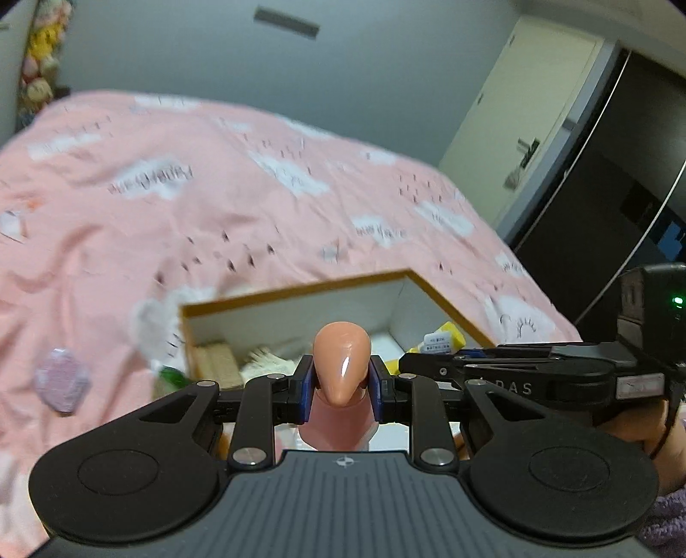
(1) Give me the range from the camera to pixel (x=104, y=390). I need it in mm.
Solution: It's about 237 mm away.
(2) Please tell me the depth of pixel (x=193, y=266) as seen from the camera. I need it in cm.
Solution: The camera is 39.5 cm from pixel (x=193, y=266).
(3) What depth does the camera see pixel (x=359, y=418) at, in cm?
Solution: It's about 14.0 cm away.
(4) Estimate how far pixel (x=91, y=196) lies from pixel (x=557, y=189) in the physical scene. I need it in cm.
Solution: That's roughly 240.5 cm.
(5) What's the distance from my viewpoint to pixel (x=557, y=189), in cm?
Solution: Roughly 178.4 cm from the viewpoint.
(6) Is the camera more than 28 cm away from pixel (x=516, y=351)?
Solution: Nope.
